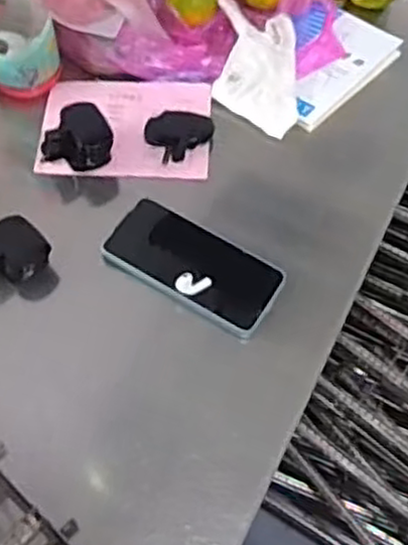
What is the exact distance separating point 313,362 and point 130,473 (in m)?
0.518

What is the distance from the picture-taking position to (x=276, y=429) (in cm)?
62.8

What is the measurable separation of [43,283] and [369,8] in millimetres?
513

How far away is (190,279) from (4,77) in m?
0.312

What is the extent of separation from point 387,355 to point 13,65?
739 mm

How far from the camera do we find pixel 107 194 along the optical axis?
0.787 meters

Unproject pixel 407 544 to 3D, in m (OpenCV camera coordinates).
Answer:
(0.316, 0.422, 1.166)

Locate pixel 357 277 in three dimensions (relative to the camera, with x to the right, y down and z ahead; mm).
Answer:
(144, 4, 701)

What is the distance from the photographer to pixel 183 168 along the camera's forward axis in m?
0.755

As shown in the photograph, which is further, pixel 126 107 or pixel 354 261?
pixel 126 107

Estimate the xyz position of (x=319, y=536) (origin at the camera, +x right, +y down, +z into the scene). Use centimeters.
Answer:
(19.7, 44.8, 127.7)

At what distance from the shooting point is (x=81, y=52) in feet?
2.641

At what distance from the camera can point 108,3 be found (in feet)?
2.604

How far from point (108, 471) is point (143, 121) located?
540 mm

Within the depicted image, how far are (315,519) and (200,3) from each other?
882mm

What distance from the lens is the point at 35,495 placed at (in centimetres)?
105.1

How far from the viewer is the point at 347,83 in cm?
81.4

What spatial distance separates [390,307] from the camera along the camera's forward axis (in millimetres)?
1176

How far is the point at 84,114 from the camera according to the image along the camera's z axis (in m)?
0.721
